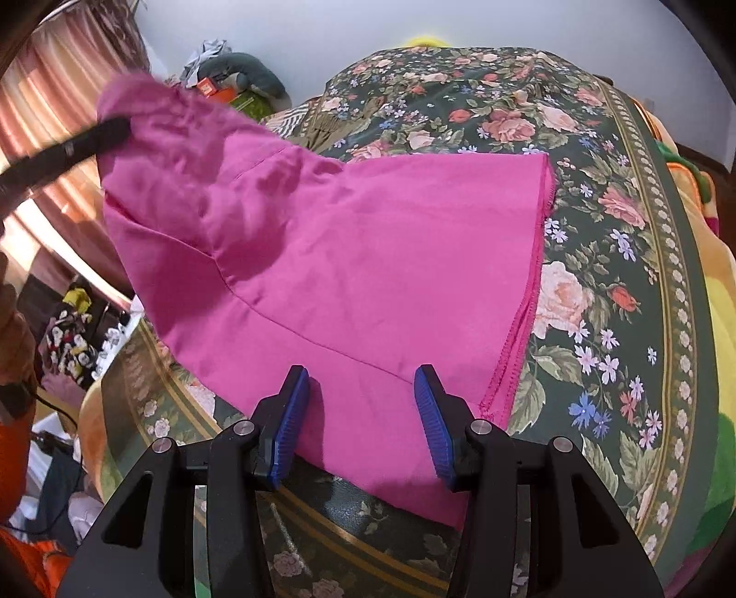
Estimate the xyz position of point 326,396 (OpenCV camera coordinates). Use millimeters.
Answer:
(-14, 39, 115)

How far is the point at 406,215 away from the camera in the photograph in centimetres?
17.6

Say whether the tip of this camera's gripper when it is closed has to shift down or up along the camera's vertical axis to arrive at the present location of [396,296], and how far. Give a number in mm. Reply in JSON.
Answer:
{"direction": "up", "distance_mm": 41}

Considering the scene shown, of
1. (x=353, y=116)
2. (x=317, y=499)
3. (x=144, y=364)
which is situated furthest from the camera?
(x=353, y=116)

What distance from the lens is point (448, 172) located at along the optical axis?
19.8cm

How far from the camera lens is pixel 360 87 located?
538 mm

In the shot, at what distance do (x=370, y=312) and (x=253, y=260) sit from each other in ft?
0.263

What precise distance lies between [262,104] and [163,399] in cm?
184.5

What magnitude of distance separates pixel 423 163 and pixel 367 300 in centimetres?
14.0

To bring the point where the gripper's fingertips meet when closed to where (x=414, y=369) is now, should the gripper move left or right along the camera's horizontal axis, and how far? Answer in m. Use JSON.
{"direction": "right", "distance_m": 0.022}

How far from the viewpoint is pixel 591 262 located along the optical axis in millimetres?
133

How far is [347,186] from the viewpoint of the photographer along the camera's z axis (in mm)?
202

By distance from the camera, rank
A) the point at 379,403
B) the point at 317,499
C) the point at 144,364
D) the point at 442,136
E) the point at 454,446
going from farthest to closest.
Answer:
1. the point at 442,136
2. the point at 144,364
3. the point at 379,403
4. the point at 317,499
5. the point at 454,446

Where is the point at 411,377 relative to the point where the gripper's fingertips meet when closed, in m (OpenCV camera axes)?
(0.021, -0.006, -0.013)

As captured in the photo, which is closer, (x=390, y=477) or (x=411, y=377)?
(x=390, y=477)

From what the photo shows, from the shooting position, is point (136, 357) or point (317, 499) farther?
point (136, 357)

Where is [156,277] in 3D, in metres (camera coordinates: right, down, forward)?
(-0.113, -0.015, 0.128)

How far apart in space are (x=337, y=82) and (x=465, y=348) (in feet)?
2.526

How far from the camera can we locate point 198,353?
13.1 cm

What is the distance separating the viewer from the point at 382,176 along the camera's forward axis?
0.206m

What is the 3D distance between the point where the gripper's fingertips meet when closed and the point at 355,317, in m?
0.032

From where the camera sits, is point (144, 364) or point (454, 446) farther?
point (144, 364)

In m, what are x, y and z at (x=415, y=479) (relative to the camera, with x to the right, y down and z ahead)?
(0.020, 0.062, 0.087)

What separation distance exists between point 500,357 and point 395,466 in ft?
0.214

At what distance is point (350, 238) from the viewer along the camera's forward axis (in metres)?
0.169

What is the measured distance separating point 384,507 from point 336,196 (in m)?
0.190

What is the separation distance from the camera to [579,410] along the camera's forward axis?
9.2 centimetres
